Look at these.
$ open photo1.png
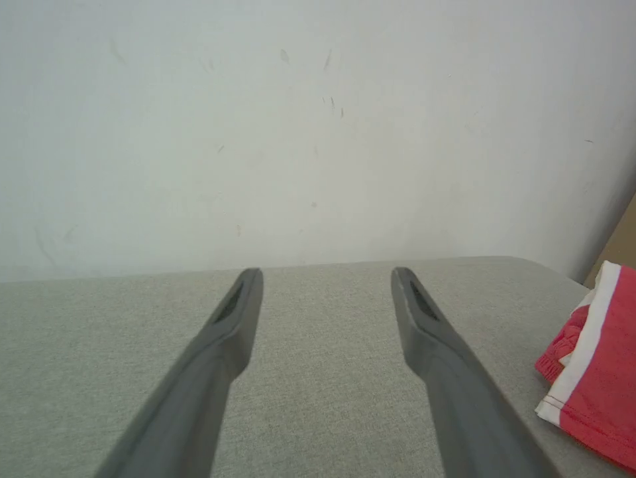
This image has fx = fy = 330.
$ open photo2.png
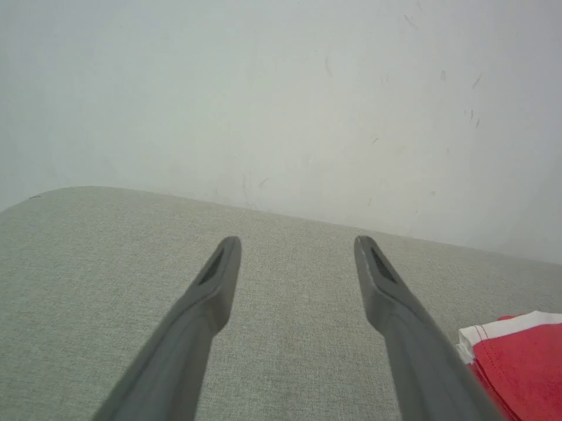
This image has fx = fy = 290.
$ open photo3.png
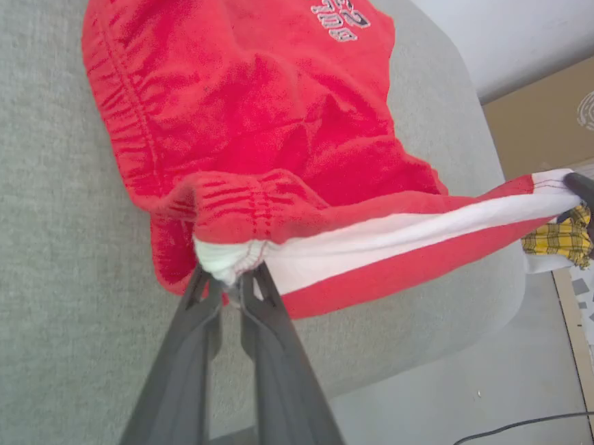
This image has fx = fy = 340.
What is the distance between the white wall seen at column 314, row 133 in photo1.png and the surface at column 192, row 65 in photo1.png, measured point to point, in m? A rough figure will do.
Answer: 0.19 meters.
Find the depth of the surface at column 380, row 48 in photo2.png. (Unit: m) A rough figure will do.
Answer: 0.46 meters.
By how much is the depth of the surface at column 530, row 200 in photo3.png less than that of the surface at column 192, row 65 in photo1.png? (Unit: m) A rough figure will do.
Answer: 0.19 meters.
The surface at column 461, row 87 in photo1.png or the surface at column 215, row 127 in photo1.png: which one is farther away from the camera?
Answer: The surface at column 461, row 87 in photo1.png.
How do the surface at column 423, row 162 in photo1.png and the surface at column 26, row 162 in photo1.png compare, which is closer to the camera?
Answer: The surface at column 26, row 162 in photo1.png.
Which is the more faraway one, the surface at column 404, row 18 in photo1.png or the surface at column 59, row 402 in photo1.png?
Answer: The surface at column 404, row 18 in photo1.png.
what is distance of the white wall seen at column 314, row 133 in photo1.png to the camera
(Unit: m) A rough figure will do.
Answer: 0.51 meters.
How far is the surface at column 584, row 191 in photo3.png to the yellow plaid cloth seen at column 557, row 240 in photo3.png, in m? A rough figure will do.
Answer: 1.32 meters.
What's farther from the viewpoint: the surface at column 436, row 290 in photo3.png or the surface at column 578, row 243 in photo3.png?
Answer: The surface at column 578, row 243 in photo3.png.
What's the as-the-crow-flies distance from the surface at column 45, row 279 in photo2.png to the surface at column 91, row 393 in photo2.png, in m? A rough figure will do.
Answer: 0.13 meters.
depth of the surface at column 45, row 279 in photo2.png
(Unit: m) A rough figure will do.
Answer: 0.28 meters.
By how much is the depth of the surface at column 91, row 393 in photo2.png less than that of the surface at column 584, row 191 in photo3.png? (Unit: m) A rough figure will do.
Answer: 0.05 meters.
